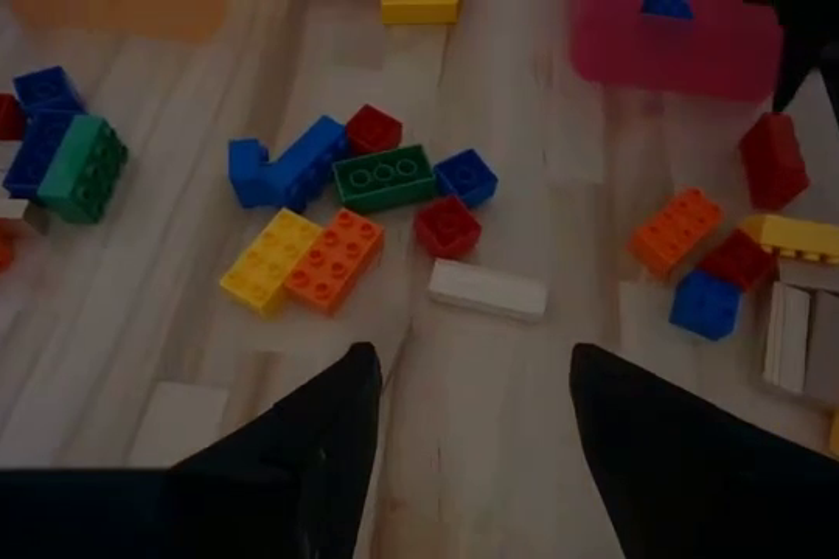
Turn the photo upside down with a half-turn. Is the orange block at (347, 247) then to the right or left of the red block at (768, 146)?
a. right
b. left
Answer: a. right
To tow the red block at (768, 146) over to the small blue brick at (468, 179), which way should the robot drag it, left or right?
a. right
b. left
Answer: b. left
